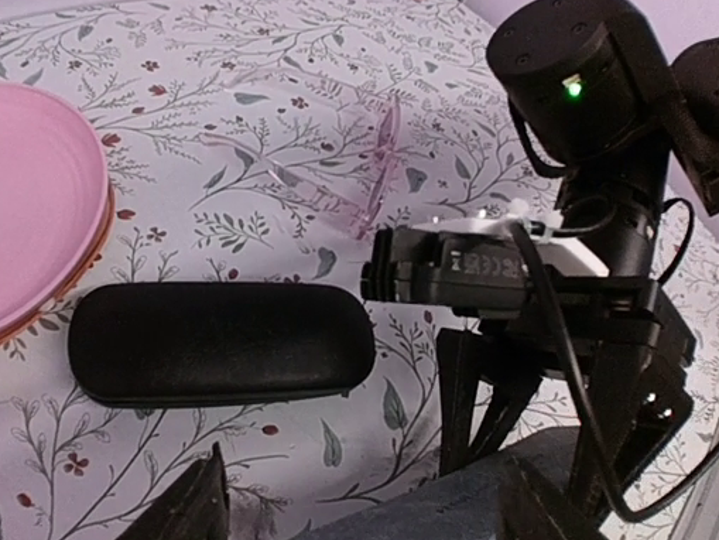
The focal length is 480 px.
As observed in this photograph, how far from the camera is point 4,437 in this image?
0.602 feet

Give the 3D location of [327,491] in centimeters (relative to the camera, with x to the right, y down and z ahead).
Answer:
(-1.7, 11.4, 23.0)

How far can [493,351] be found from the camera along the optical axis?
0.226 m

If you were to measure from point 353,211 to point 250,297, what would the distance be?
0.136 meters

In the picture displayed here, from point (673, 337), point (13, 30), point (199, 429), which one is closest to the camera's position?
point (673, 337)

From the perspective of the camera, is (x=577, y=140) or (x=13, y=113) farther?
(x=13, y=113)

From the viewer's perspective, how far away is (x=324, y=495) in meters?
0.228

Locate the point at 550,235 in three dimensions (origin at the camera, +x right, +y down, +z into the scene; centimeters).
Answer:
(7.2, -1.2, 17.2)

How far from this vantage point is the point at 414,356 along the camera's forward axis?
0.297 metres

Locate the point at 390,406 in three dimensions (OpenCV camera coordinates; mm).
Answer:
(18, 79, 271)

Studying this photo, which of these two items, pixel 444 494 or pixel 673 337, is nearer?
pixel 673 337

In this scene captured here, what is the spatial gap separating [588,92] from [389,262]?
106mm

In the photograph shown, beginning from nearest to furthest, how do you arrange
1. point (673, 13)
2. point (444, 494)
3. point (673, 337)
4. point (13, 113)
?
point (673, 337) < point (444, 494) < point (13, 113) < point (673, 13)

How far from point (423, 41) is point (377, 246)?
1.739 ft

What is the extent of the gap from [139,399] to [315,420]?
9.4 centimetres

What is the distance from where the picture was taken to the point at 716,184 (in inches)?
6.81

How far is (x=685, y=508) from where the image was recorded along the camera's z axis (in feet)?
0.945

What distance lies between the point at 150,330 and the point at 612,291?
0.201 m

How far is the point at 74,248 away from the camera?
0.230 m

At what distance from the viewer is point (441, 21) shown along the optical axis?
0.662 metres

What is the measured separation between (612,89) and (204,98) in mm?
320

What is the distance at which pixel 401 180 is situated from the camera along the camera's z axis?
394mm

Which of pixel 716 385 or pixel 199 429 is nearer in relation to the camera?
pixel 199 429
